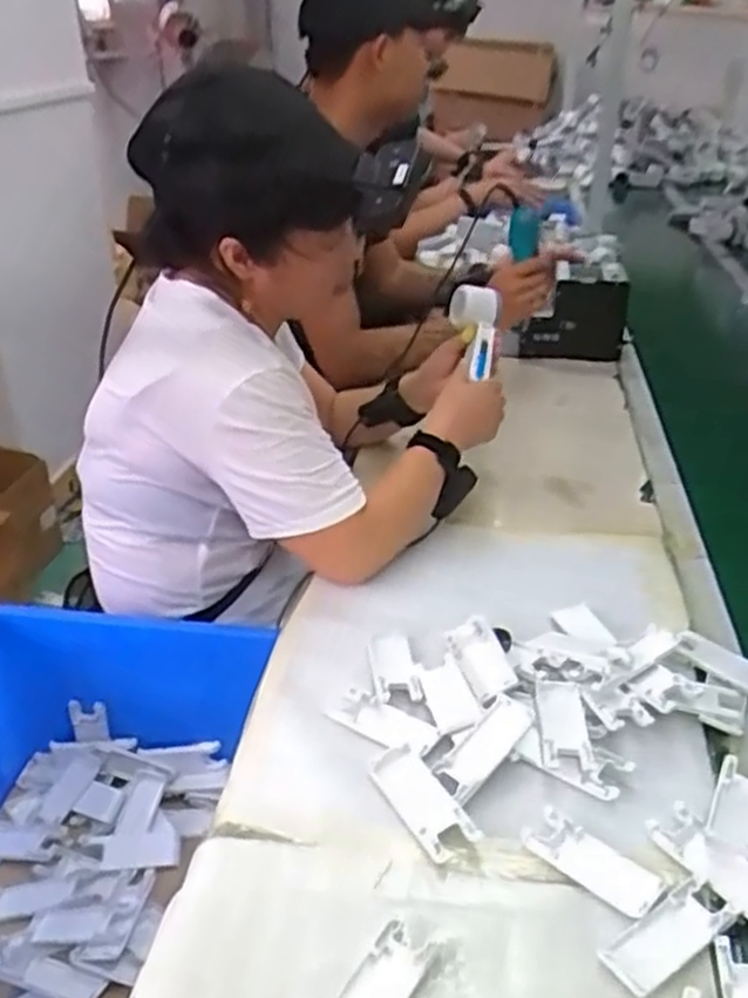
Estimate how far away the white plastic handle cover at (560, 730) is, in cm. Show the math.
Endpoints: (569, 682), (583, 770)
True size ≈ 7.6 cm
Apparent size = √((583 - 569)² + (770 - 682)²) = 89 px
Focal length ≈ 870 px
Distance = focal length · true size / apparent size = 870 · 7.6 / 89 = 74.3 cm
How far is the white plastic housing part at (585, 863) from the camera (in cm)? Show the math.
Endpoints: (524, 828), (651, 909)
True size ≈ 10.9 cm
Apparent size = √((651 - 524)² + (909 - 828)²) = 151 px
Distance = focal length · true size / apparent size = 870 · 10.9 / 151 = 62.8 cm
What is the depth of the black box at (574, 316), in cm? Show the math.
Endpoints: (519, 332), (623, 332)
True size ≈ 18.5 cm
Apparent size = 623 - 519 = 104 px
Distance = focal length · true size / apparent size = 870 · 18.5 / 104 = 154.8 cm
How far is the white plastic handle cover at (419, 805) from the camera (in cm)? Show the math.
Endpoints: (375, 763), (449, 859)
True size ≈ 9.4 cm
Apparent size = √((449 - 375)² + (859 - 763)²) = 121 px
Distance = focal length · true size / apparent size = 870 · 9.4 / 121 = 67.6 cm
